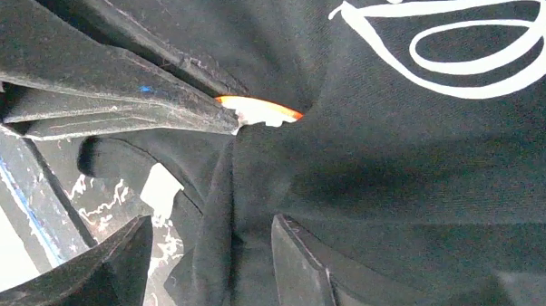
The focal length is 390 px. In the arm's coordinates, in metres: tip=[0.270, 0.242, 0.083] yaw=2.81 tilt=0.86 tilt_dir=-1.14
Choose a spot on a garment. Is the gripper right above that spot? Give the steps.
Garment: pixel (425, 49)
Where the gripper would land: (274, 189)
Gap right in the image ≈ 0.058 m
Gap up in the image ≈ 0.063 m
Image right, in the arm's axes = (cos(yaw), sin(yaw)) = (cos(2.81), sin(2.81)) = (-0.946, 0.326)
Image up, in the arm's axes = (-sin(yaw), cos(yaw)) = (-0.326, -0.946)
Move = gap right × image right + gap up × image up = 0.058 × (-0.946, 0.326) + 0.063 × (-0.326, -0.946) = (-0.075, -0.041) m
Target = tip + move = (0.270, 0.242) + (-0.075, -0.041) = (0.195, 0.201) m
Length of the move = √((-0.075)² + (-0.041)²) = 0.085 m
Lined up (within 0.02 m)? 0.085 ≥ 0.02, so no
